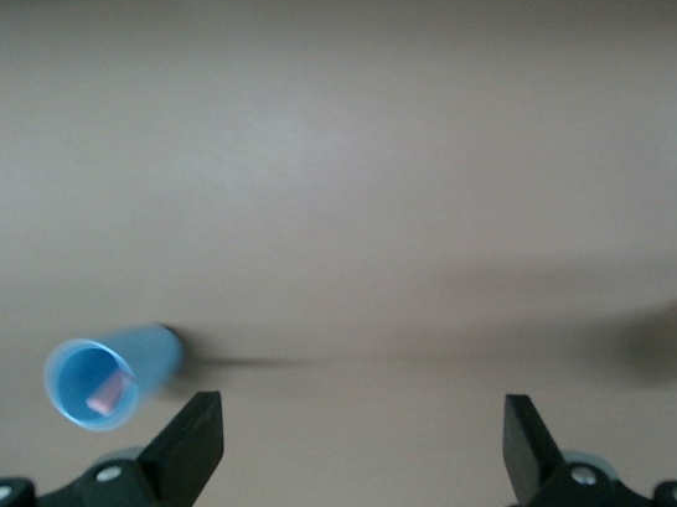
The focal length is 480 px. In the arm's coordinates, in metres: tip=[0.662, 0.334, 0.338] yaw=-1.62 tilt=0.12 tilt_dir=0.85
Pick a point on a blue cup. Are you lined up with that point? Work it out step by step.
Blue cup: pixel (97, 378)
Spot straight below the gripper: (418, 275)
Gap right in the picture ≈ -0.316 m
Gap up in the picture ≈ -0.094 m
Picture right, in the arm's axes = (cos(yaw), sin(yaw)) = (cos(-1.62), sin(-1.62)) = (-0.049, -0.999)
Picture up, in the arm's axes = (-sin(yaw), cos(yaw)) = (0.999, -0.049)
Move = gap right * picture right + gap up * picture up = -0.316 * (-0.049, -0.999) + (-0.094) * (0.999, -0.049) = (-0.078, 0.320) m
Target = tip + move = (0.662, 0.334) + (-0.078, 0.320) = (0.584, 0.654) m
Distance to move = sqrt((-0.078)^2 + 0.320^2) = 0.329 m
Lined up (within 0.02 m)? 0.329 >= 0.02, so no
